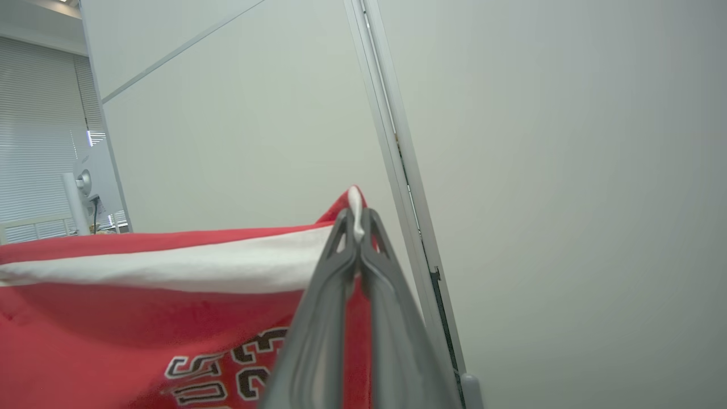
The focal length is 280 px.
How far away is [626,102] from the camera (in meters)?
0.49

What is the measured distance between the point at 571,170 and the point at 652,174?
0.13m

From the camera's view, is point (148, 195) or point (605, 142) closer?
point (605, 142)

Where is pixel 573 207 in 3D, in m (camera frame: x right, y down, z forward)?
(0.420, 0.013, 0.540)

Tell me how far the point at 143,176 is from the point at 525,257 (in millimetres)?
1175

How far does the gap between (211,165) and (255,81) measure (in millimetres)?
285

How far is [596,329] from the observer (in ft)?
1.78

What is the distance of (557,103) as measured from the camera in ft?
1.75

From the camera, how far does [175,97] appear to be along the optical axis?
2.832ft

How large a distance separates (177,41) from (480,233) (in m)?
1.02

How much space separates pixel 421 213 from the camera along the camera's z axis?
0.65m

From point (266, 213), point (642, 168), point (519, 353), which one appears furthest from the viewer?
point (266, 213)

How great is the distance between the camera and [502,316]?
605 millimetres

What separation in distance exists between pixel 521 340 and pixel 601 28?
0.64 m

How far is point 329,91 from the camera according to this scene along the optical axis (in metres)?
0.69

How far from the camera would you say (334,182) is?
2.323 feet

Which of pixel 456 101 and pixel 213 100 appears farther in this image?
pixel 213 100

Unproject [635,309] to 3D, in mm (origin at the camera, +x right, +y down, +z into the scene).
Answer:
(533, 213, 515)

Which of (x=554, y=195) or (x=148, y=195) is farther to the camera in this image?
(x=148, y=195)

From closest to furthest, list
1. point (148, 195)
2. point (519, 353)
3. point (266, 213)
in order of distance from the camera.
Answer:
point (519, 353) → point (266, 213) → point (148, 195)

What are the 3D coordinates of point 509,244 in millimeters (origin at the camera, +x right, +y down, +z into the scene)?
(315, 93, 589)

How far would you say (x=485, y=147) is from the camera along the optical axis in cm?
58.8

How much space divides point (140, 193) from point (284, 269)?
113.6 cm
